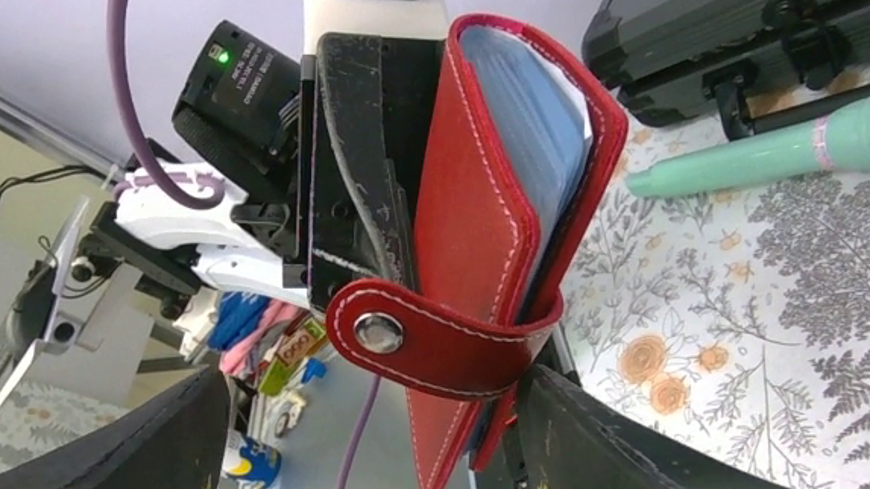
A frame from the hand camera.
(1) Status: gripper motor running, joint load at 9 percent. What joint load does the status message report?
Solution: 9 percent
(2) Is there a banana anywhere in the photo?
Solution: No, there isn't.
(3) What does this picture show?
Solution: A red stitched wallet with a snap strap is held up close to the camera beside robot arm parts, with a mint green pen-like object on a floral surface and assorted items in the background.
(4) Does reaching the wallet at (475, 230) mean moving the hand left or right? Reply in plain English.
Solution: Relative to my fingers, the wallet at (475, 230) is on my right.
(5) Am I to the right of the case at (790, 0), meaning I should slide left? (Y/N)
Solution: N
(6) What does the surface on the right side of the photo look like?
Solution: It is a white surface printed with grey plants and orange flowers.
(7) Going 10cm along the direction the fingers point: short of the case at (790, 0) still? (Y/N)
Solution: Y
